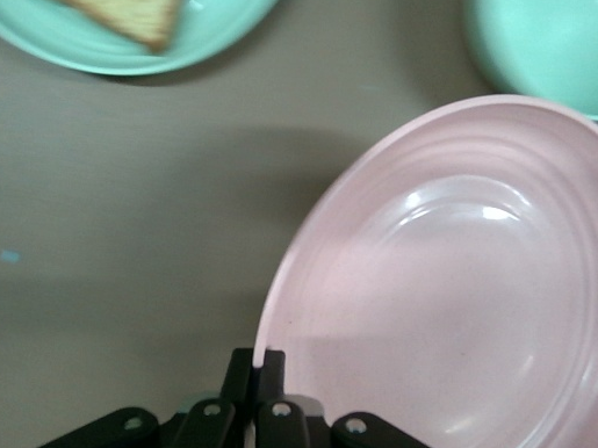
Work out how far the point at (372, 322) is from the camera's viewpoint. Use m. 0.179 meters
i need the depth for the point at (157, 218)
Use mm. 272 millimeters
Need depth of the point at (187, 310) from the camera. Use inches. 11.2 inches
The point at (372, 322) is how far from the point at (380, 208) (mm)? 46 millimeters
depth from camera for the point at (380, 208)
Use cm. 16.7 centimeters
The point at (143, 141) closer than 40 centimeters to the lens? yes
